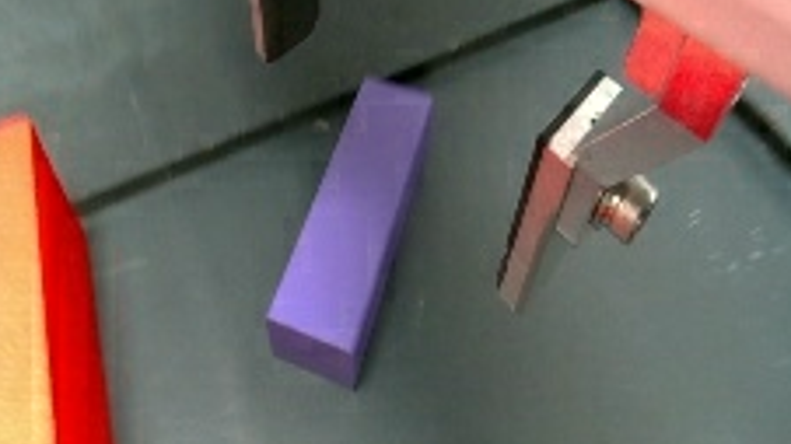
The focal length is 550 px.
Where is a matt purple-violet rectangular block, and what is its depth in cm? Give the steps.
Position in the image: (323, 316)
Opposite edges: (308, 216), (395, 242)
Size in pixels = √((395 - 308)² + (242 - 216)²) = 91 px
Physical size ≈ 3.3 cm
Distance from the camera = focal length · physical size / size in pixels = 550 · 3.3 / 91 = 19.9 cm
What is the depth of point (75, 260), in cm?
20.1
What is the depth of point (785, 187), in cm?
23.7
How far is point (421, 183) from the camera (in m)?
0.240
